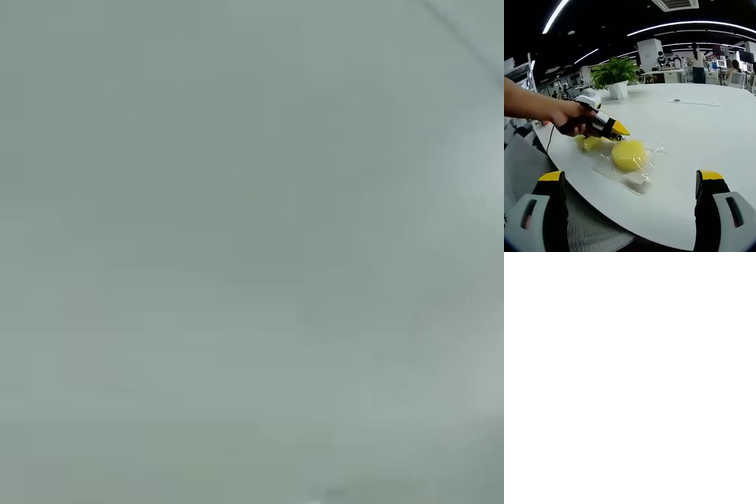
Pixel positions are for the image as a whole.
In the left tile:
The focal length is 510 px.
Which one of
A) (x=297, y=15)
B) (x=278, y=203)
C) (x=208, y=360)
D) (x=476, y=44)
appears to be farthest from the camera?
(x=476, y=44)

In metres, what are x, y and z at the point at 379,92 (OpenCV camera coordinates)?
(0.062, -0.084, 0.253)

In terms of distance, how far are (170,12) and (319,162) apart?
84 mm

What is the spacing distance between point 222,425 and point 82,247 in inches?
2.28

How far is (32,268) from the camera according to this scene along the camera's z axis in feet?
0.375

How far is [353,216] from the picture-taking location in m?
0.199

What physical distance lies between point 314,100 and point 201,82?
0.060m

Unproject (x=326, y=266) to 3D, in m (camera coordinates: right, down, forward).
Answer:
(0.026, 0.005, 0.178)

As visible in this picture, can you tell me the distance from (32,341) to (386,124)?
0.651ft

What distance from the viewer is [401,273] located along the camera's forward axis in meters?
0.205

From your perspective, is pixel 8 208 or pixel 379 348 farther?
pixel 379 348

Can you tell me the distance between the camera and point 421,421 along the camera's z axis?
17.7 cm

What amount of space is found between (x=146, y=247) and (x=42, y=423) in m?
0.054

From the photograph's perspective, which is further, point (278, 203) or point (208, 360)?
point (278, 203)

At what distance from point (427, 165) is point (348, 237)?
0.097m

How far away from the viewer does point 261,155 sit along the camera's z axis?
7.03 inches

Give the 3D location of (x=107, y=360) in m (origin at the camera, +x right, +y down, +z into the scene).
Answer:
(-0.035, 0.024, 0.117)

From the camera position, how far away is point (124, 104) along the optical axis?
0.148m

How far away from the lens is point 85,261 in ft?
0.406

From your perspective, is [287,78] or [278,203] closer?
[278,203]

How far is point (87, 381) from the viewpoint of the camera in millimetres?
112

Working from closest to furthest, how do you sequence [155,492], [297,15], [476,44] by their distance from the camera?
[155,492]
[297,15]
[476,44]

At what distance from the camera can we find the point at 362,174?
21.5cm
